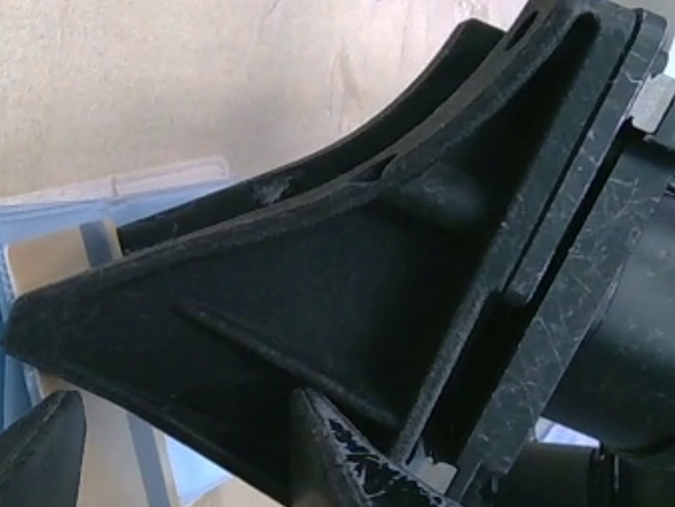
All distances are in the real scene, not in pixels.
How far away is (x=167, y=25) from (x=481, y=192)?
5.76 inches

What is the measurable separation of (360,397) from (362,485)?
0.165 feet

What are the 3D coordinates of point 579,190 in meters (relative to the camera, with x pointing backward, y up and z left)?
(-0.132, 0.010, -0.038)

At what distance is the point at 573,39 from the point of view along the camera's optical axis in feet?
0.429

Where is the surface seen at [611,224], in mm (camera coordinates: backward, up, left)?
(-143, 5, -47)

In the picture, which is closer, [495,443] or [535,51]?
[535,51]

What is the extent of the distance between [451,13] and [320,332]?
0.383 metres

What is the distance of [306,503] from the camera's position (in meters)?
0.111

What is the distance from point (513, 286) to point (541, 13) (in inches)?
1.75

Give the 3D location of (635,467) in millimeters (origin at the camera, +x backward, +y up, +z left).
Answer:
(-432, -113, -155)

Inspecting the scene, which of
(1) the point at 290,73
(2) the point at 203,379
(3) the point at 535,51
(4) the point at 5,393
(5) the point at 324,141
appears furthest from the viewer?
(5) the point at 324,141

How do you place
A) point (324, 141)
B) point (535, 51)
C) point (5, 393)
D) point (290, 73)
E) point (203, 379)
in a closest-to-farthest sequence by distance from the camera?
1. point (535, 51)
2. point (203, 379)
3. point (5, 393)
4. point (290, 73)
5. point (324, 141)

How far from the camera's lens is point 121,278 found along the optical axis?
0.147 meters

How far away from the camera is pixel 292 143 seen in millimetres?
313

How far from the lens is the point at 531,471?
45.7 cm

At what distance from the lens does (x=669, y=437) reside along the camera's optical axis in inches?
6.62

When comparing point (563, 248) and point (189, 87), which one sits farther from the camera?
point (189, 87)

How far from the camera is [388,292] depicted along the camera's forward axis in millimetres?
146

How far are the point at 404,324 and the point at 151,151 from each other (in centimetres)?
12.2

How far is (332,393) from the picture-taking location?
5.70 inches

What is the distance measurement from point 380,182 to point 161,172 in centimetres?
12.1

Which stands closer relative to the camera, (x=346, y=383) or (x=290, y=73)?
(x=346, y=383)

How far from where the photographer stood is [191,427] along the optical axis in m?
0.149
